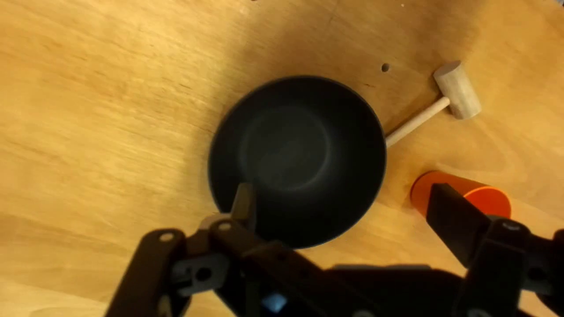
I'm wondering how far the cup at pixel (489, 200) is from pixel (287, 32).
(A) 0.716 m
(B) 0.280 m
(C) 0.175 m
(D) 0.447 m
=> B
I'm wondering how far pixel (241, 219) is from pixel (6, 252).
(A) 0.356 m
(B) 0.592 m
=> A
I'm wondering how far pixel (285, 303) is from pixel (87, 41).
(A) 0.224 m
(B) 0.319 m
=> B
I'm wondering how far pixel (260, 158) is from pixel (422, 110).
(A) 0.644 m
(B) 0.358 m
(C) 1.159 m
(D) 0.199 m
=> D
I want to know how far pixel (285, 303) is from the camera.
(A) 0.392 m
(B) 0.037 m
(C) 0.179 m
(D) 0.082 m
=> D
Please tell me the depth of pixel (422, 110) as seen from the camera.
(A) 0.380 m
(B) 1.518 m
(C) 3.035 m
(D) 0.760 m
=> A
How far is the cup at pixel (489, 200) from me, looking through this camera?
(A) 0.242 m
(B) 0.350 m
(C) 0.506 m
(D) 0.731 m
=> B
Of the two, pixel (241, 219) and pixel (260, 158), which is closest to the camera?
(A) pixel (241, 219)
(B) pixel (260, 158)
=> A
